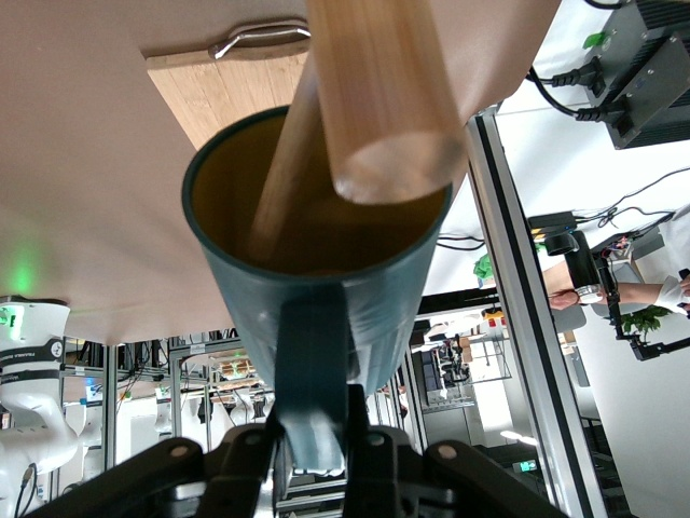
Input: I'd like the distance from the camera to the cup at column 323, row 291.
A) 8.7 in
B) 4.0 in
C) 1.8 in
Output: B
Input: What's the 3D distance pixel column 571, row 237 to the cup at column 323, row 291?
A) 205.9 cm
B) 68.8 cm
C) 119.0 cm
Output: C
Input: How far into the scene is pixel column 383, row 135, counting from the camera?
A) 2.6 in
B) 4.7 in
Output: A
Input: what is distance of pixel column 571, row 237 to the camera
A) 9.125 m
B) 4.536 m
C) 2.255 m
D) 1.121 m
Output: D
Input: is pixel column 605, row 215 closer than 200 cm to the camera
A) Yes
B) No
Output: A
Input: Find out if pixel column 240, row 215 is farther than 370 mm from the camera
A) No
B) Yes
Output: A
